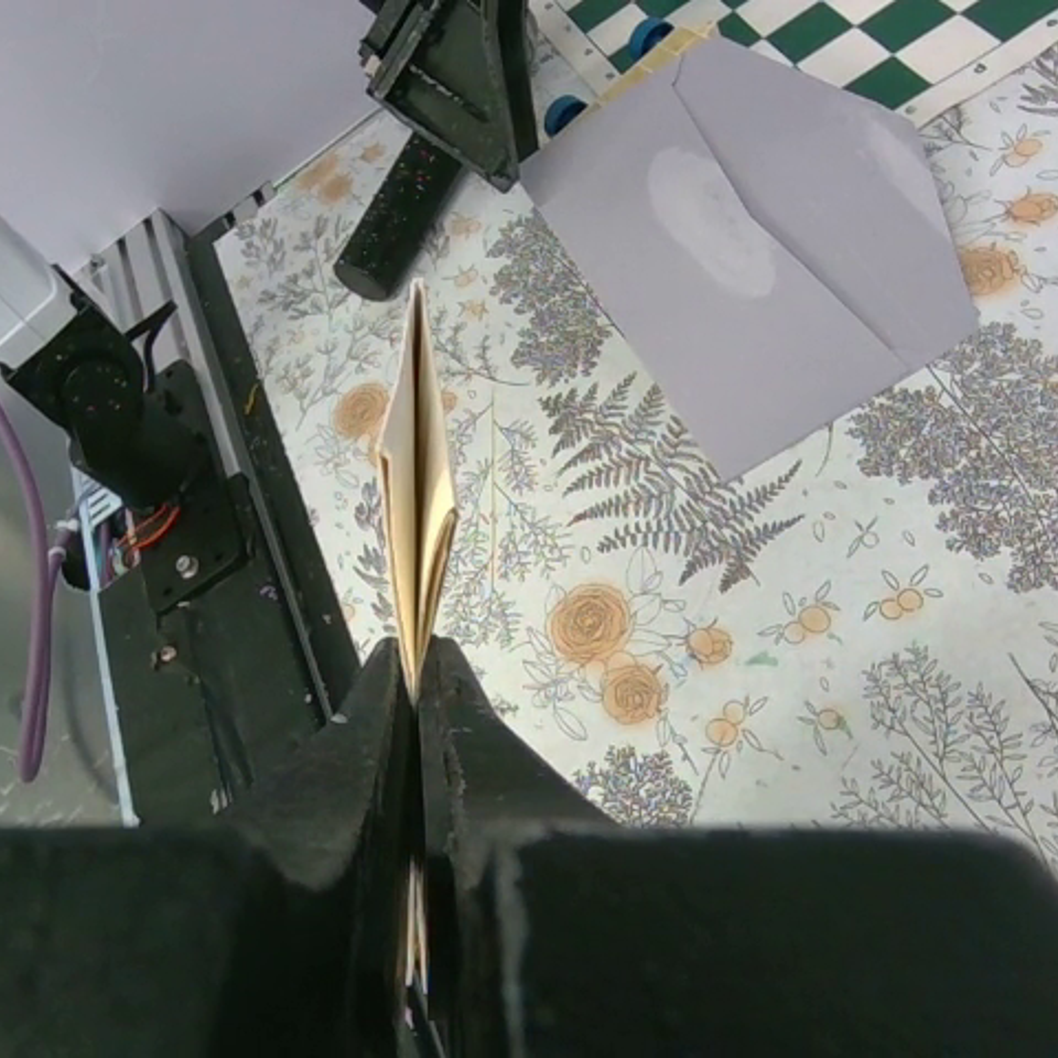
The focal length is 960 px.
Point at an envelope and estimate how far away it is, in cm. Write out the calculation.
Pixel: (735, 197)
Endpoints: (614, 325), (917, 140)
Size in pixels = √((917 − 614)² + (325 − 140)²) = 355 px
True size ≈ 16.5 cm
Depth = focal length × true size / size in pixels = 960 × 16.5 / 355 = 44.6 cm
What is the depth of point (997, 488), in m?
0.38
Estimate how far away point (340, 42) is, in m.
0.77
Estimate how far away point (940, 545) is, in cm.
38.5
